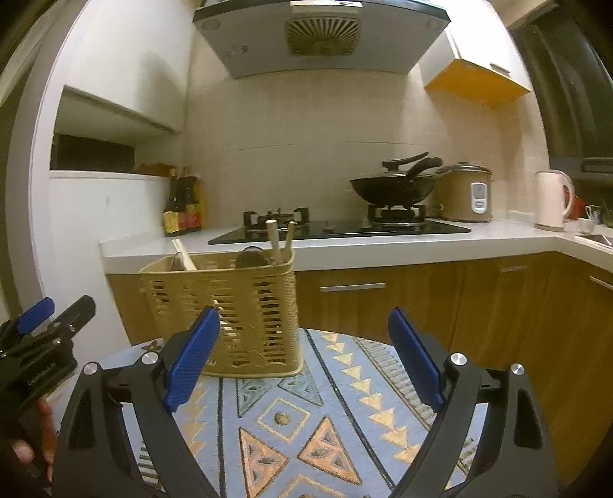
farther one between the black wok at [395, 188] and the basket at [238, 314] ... the black wok
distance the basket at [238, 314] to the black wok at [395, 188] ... 61.9 centimetres
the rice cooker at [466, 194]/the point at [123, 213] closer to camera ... the point at [123, 213]
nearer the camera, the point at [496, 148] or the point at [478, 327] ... the point at [478, 327]
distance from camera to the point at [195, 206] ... 94.5 centimetres
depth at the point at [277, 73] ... 92.3 centimetres
